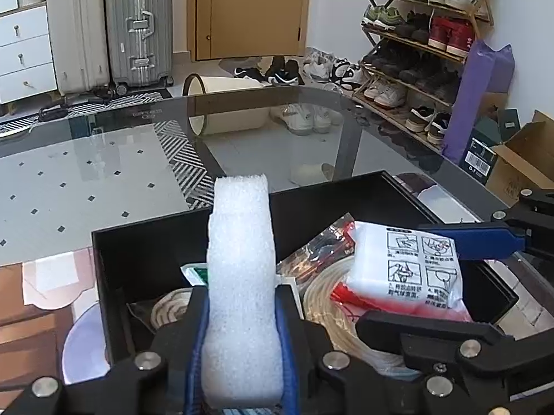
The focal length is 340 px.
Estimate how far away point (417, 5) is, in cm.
132.9
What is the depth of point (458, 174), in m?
0.367
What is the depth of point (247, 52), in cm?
235.1
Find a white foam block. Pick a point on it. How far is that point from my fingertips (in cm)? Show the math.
Where the fingertips would meet: at (242, 296), depth ~ 13.1 cm
White foam block: at (240, 350), depth ~ 9.6 cm
Ahead = object depth - fingertip depth = 9.6 - 13.1 = -3.5 cm
Right of the fingertips ~ -0.1 cm
Down from the fingertips ~ 0.8 cm
Distance = sqrt(ahead**2 + right**2 + down**2) = sqrt((-3.5)**2 + (-0.1)**2 + 0.8**2) = 3.6 cm
